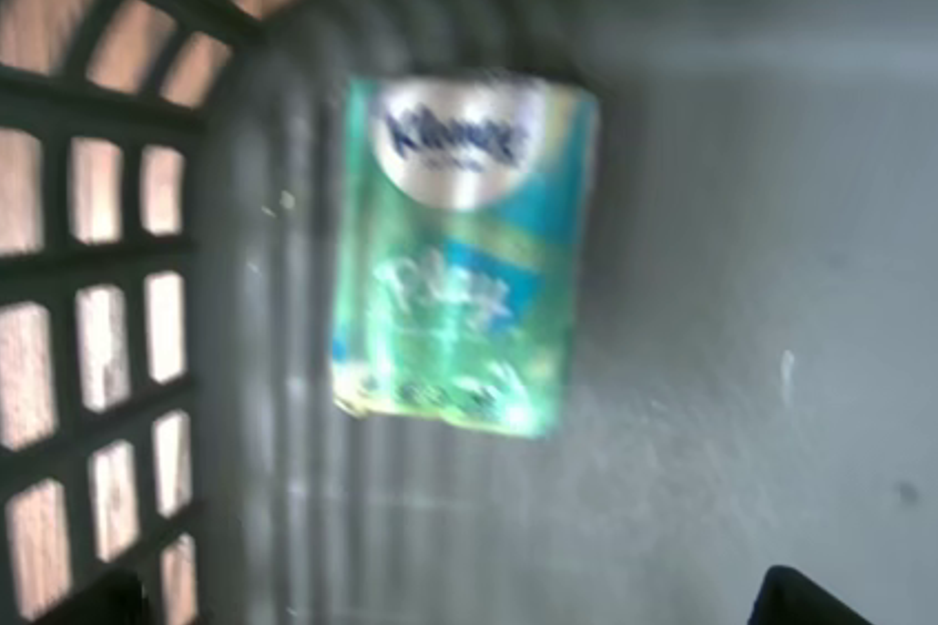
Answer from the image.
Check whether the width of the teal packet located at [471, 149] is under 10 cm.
yes
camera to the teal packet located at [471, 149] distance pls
about 150 mm
